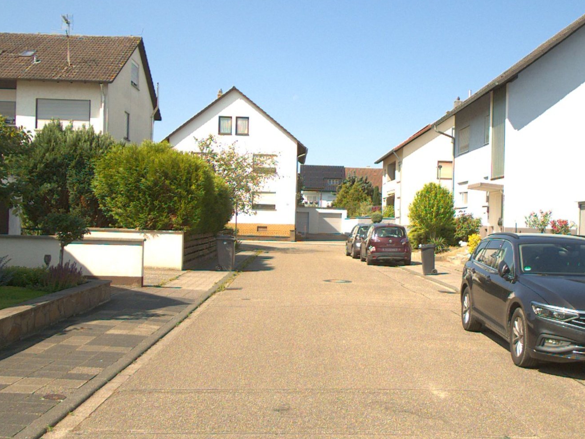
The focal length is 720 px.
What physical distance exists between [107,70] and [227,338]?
26549 millimetres

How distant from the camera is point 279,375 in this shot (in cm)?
732

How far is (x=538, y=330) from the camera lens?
7683mm

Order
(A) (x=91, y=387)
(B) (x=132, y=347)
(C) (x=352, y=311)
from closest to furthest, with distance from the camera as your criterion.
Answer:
1. (A) (x=91, y=387)
2. (B) (x=132, y=347)
3. (C) (x=352, y=311)

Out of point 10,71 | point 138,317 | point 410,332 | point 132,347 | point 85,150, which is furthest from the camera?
point 10,71

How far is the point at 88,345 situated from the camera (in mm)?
8825

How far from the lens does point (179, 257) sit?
22.0 m

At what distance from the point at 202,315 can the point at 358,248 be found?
71.4 ft

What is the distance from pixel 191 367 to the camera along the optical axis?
7.75m

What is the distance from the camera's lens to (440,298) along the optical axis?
15.8 metres

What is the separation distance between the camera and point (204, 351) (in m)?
8.76

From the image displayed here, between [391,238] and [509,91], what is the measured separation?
7.70 metres

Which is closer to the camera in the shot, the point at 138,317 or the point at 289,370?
the point at 289,370

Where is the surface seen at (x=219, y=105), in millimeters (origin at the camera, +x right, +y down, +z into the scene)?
(-5765, -8560, 56941)

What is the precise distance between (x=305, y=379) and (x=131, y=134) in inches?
1265

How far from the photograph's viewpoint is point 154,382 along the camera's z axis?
708 centimetres

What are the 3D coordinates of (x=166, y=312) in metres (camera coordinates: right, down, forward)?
(-2.08, 1.47, 11.94)

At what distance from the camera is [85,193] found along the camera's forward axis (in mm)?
23114

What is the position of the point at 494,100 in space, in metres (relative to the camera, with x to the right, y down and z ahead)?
(8.98, -5.06, 31.81)

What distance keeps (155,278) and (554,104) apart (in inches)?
742

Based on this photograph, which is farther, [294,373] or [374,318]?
[374,318]

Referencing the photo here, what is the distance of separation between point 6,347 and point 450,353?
522 centimetres

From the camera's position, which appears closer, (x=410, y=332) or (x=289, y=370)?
(x=289, y=370)
